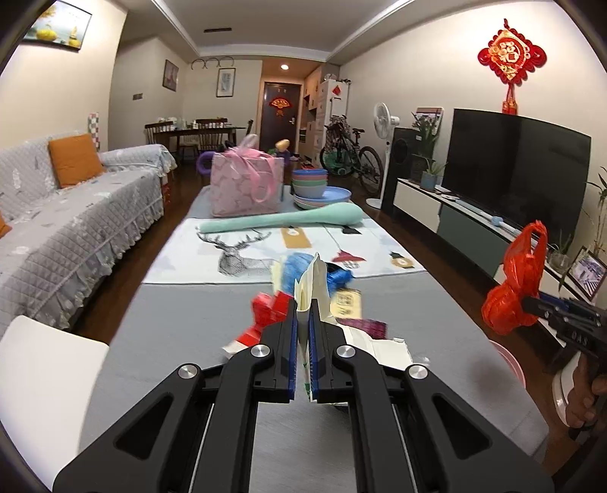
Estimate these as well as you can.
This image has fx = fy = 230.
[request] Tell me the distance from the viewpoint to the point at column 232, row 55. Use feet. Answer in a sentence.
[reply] Seen from the camera, the point at column 232, row 55 lies at a depth of 10.7 ft.
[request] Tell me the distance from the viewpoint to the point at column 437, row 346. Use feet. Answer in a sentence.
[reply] Seen from the camera, the point at column 437, row 346 lies at a depth of 0.9 ft.
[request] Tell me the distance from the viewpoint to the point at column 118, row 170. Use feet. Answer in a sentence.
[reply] Seen from the camera, the point at column 118, row 170 lies at a depth of 4.4 ft.
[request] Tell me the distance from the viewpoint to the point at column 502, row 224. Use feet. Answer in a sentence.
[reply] Seen from the camera, the point at column 502, row 224 lies at a depth of 3.1 ft.
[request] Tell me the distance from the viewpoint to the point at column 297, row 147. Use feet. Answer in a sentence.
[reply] Seen from the camera, the point at column 297, row 147 lies at a depth of 19.2 ft.
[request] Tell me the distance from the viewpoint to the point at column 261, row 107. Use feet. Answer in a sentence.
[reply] Seen from the camera, the point at column 261, row 107 lies at a depth of 16.4 ft.
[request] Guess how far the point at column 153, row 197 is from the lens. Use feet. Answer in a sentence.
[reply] Relative to the camera, the point at column 153, row 197 sits at a depth of 4.6 ft.
